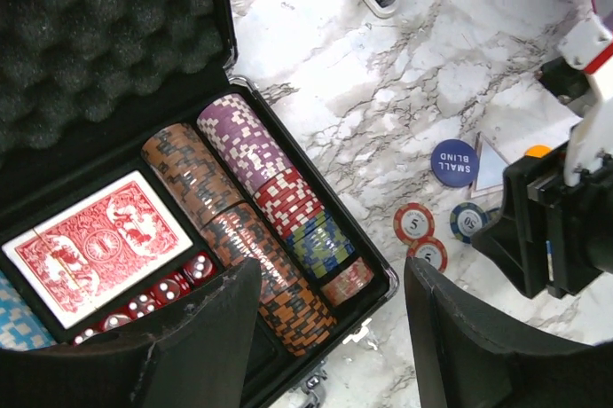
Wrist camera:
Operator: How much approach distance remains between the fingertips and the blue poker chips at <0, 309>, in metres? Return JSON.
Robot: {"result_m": 0.02}
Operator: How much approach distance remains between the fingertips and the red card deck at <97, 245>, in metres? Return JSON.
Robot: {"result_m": 0.07}
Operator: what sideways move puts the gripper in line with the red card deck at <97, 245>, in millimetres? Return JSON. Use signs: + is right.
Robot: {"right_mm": -160}
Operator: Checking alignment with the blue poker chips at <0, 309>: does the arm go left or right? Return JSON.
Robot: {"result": "left"}
